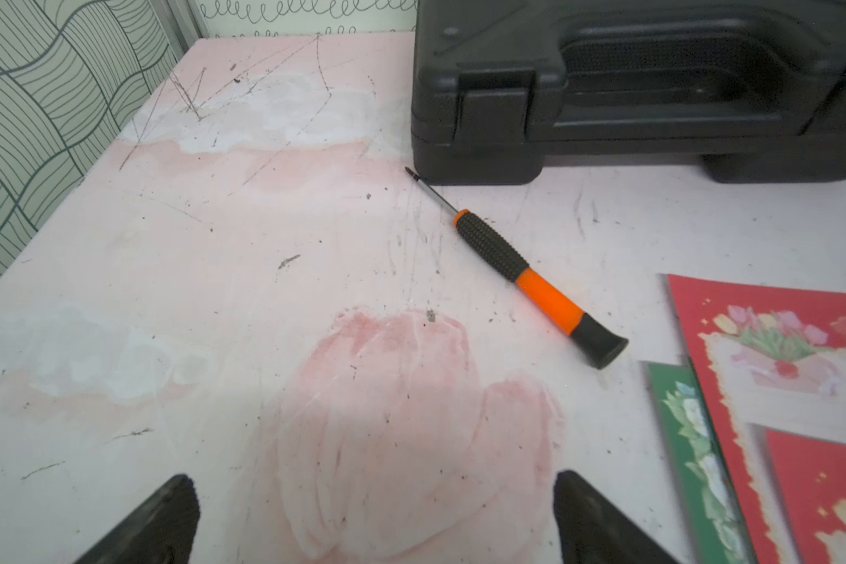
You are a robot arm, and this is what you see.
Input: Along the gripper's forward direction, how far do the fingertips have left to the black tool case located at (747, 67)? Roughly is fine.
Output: 5 in
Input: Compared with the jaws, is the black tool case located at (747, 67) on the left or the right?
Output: right
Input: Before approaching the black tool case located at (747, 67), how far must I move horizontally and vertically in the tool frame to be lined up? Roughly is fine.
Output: 7 in to the right, 4 in up
